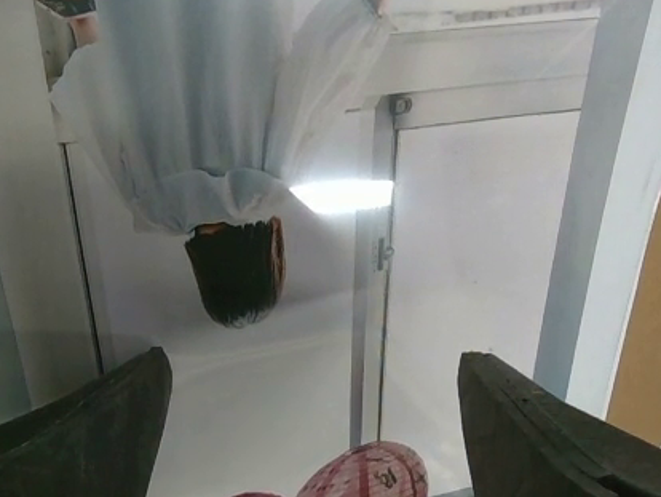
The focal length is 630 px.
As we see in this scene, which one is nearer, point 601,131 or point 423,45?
point 423,45

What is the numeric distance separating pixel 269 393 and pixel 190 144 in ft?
0.24

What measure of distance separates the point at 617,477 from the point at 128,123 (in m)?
0.11

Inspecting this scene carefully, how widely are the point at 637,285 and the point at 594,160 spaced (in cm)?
6.3

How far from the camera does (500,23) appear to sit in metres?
0.16

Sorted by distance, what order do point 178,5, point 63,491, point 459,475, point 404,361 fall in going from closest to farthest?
point 63,491 < point 178,5 < point 404,361 < point 459,475

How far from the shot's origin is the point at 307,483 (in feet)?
0.62

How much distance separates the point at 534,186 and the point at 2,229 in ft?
0.46

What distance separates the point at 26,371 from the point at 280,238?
6.6 centimetres

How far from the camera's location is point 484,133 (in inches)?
6.69

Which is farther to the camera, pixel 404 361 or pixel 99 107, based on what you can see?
pixel 404 361

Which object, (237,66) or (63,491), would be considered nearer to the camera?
(63,491)

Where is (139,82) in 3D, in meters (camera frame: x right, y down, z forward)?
(-0.039, -0.033, 0.129)

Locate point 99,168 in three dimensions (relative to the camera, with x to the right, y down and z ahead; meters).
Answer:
(-0.048, -0.017, 0.132)

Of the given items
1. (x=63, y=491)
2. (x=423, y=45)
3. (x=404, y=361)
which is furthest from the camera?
(x=404, y=361)

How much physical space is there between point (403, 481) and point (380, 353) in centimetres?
5.5

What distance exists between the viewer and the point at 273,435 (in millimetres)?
177

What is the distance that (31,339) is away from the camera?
13.9 cm

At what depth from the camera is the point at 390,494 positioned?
8.16 inches

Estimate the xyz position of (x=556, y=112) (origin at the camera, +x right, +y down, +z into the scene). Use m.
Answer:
(0.064, -0.038, 0.179)

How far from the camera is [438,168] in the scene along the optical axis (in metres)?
0.17

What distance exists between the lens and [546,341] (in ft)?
0.71

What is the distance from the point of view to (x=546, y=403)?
0.343 feet
